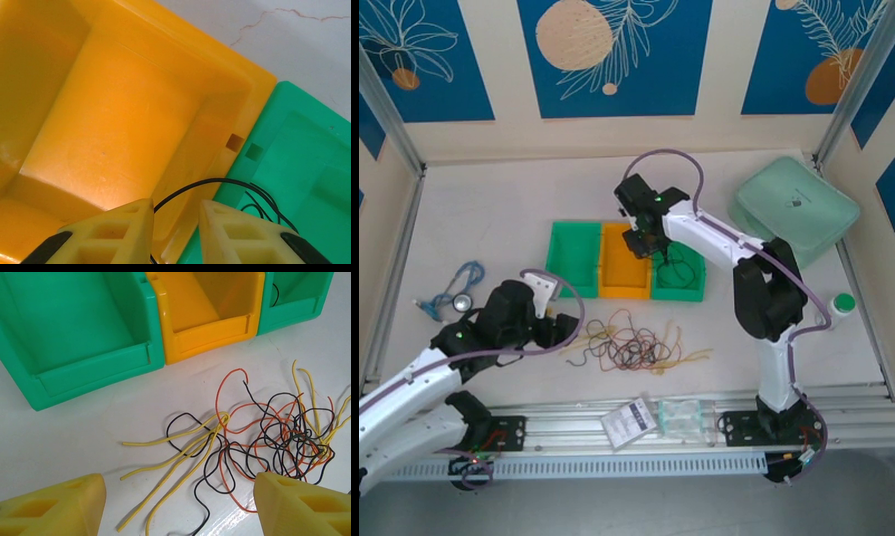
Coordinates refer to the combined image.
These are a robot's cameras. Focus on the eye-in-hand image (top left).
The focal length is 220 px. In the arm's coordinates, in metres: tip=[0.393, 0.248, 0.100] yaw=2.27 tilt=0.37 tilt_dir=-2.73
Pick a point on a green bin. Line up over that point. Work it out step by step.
Green bin: at (298, 143)
Where the gripper would land: (173, 194)
Gap right in the picture ≈ 0.110 m
Gap up in the picture ≈ 0.016 m
Picture right, in the arm's axes = (cos(yaw), sin(yaw)) = (cos(2.27), sin(2.27)) = (-0.644, 0.765)
Picture up, in the arm's axes = (-sin(yaw), cos(yaw)) = (-0.765, -0.644)
Move = gap right × picture right + gap up × picture up = 0.110 × (-0.644, 0.765) + 0.016 × (-0.765, -0.644) = (-0.083, 0.074) m
Goal = tip + move = (0.393, 0.248) + (-0.083, 0.074) = (0.310, 0.322) m
Length of the move = √((-0.083)² + 0.074²) = 0.111 m
Lined up before moving (within 0.02 m)? 0.111 ≥ 0.02, so no
